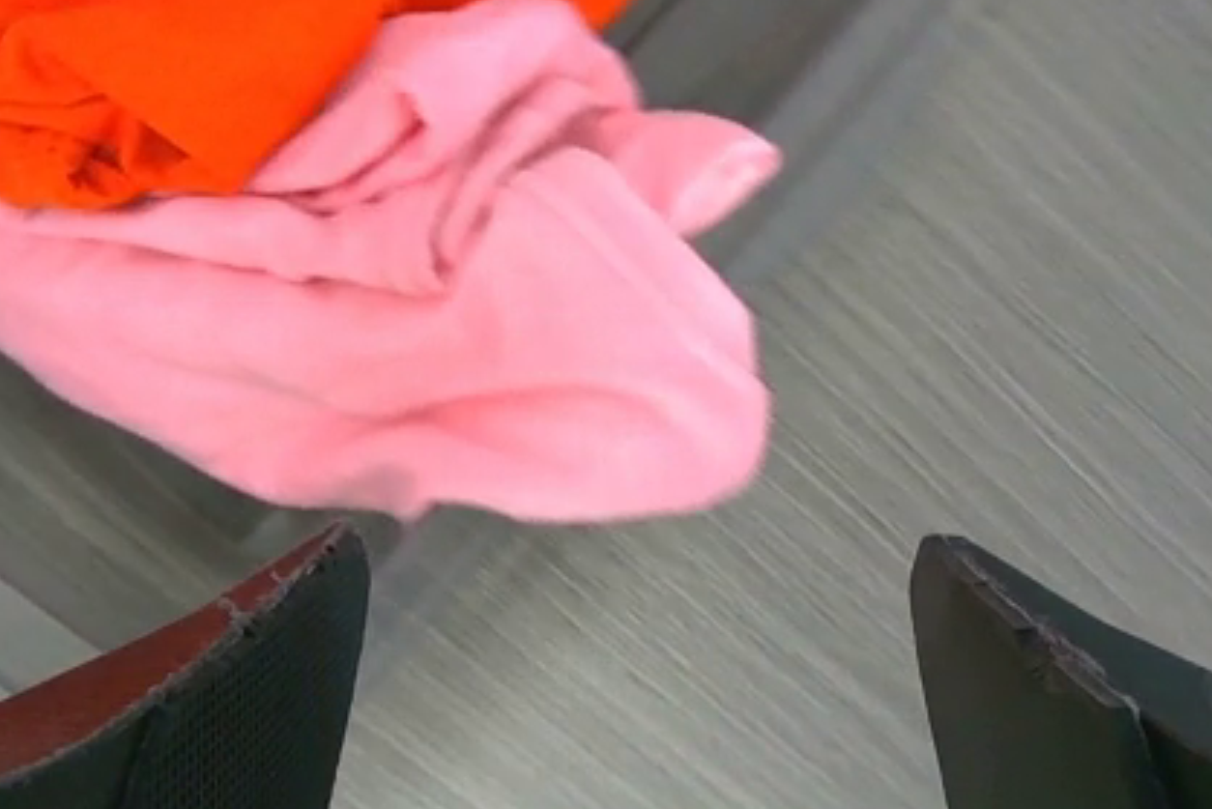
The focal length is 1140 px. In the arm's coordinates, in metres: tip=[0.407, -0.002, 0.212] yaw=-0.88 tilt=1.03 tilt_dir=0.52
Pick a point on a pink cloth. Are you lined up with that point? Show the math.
Pink cloth: pixel (456, 303)
Spot straight below the gripper: (469, 564)
Offset right in the picture ≈ -0.016 m
Offset up in the picture ≈ 0.055 m
Picture right, in the arm's axes = (cos(yaw), sin(yaw)) = (cos(-0.88), sin(-0.88)) = (0.637, -0.771)
Picture up, in the arm's axes = (-sin(yaw), cos(yaw)) = (0.771, 0.637)
Move = offset right × picture right + offset up × picture up = -0.016 × (0.637, -0.771) + 0.055 × (0.771, 0.637) = (0.032, 0.047) m
Target = tip + move = (0.407, -0.002) + (0.032, 0.047) = (0.439, 0.045) m
Distance to move = √(0.032² + 0.047²) = 0.057 m
Lined up (within 0.02 m)? 0.057 ≥ 0.02, so no
